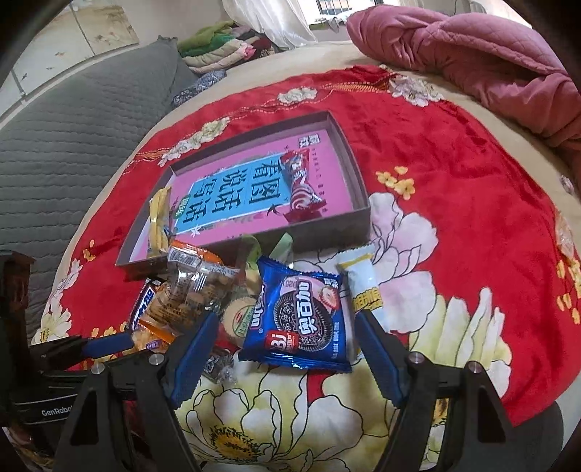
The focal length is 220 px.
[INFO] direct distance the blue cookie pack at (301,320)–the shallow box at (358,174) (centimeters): 13.6
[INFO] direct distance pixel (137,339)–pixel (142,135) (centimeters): 106.9
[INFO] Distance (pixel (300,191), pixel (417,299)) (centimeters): 13.5
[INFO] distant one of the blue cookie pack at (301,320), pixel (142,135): pixel (142,135)
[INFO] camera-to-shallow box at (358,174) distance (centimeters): 18.6
